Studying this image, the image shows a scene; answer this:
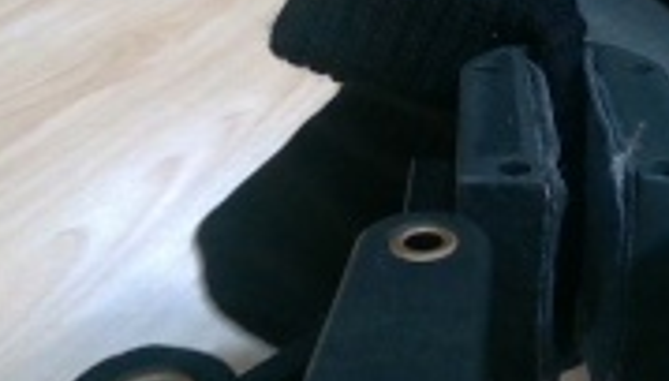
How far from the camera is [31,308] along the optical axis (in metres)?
0.324

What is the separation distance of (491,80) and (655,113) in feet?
0.065

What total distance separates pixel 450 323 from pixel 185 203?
0.997 ft

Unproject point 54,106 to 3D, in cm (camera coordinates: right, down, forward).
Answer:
(-12.0, -3.8, 37.8)

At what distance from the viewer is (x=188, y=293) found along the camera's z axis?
33.6 cm

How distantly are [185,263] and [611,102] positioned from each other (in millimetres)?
273

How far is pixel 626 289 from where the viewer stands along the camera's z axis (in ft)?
0.258

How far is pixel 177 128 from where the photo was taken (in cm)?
38.1

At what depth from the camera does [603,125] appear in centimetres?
8.4

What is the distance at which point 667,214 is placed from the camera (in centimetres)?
7.5

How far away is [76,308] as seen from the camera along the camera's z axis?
32.7 cm

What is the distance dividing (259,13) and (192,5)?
0.034 meters

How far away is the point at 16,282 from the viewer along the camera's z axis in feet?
1.081

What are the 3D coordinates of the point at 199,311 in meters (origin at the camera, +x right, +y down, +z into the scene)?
(-0.049, 0.045, 0.331)

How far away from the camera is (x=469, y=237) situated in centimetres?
7.3

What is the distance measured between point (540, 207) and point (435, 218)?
0.034 feet

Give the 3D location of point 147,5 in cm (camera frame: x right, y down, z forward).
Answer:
(-9.2, -9.4, 42.2)

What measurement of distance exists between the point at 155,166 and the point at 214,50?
7.6cm
